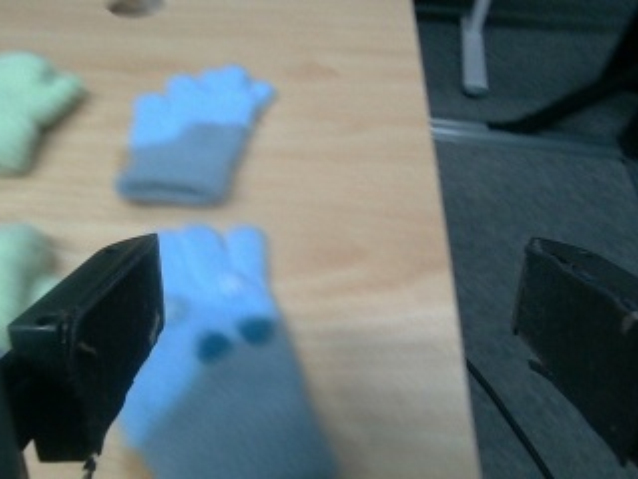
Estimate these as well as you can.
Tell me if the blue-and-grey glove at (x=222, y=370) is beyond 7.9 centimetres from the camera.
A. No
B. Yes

B

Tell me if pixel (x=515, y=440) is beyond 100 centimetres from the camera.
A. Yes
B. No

B

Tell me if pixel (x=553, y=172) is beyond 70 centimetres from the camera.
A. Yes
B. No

A

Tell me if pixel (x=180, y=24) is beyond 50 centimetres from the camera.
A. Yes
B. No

B

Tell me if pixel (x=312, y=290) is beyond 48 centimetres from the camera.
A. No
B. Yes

A

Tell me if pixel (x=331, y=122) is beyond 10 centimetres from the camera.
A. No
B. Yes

B

